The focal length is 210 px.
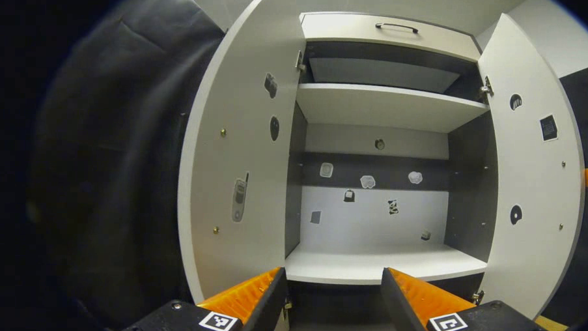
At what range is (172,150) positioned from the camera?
0.613 metres

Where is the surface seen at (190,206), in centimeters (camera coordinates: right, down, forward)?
(-7.6, 3.1, 13.5)

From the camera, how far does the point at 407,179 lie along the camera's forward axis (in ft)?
1.863

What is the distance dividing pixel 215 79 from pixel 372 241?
0.625m

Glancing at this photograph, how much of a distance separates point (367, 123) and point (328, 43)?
0.999 feet

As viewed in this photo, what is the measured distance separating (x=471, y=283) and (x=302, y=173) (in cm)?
61.3

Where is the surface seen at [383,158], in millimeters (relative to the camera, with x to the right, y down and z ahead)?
(273, -29, 600)

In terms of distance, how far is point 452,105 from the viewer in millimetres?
371

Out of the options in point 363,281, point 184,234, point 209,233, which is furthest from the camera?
point 363,281

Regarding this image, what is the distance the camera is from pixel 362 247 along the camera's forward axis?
1.821ft

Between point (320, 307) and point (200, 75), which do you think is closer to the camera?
point (320, 307)

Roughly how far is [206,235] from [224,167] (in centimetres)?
6.9

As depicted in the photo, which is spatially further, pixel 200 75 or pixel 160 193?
pixel 200 75

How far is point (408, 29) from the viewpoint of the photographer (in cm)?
36.4

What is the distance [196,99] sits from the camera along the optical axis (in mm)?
149

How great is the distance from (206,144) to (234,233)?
0.335 feet

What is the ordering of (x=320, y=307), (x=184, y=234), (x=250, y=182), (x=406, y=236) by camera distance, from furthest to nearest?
(x=406, y=236) → (x=320, y=307) → (x=250, y=182) → (x=184, y=234)

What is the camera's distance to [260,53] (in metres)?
0.222

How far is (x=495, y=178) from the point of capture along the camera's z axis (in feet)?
0.964

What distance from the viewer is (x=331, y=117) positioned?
23.89 inches

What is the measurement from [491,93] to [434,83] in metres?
0.244

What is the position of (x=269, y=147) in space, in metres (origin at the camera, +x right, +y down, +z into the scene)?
(-0.035, -0.028, 0.288)

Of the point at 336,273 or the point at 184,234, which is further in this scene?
the point at 336,273
